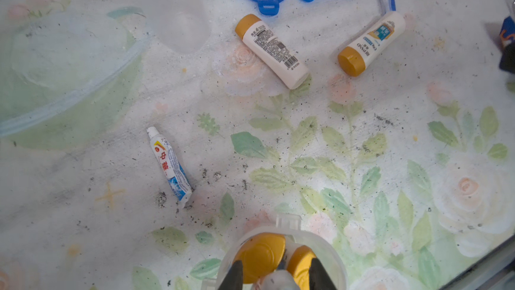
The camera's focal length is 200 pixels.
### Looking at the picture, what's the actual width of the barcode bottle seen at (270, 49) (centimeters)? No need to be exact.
4 cm

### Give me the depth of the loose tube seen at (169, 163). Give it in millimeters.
235 mm

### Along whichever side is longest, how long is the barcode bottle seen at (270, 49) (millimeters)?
124 mm

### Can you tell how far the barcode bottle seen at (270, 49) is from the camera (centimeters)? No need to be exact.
27 cm

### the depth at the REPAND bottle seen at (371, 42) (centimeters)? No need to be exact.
29 cm

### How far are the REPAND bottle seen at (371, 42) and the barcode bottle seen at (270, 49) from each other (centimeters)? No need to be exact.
15 cm

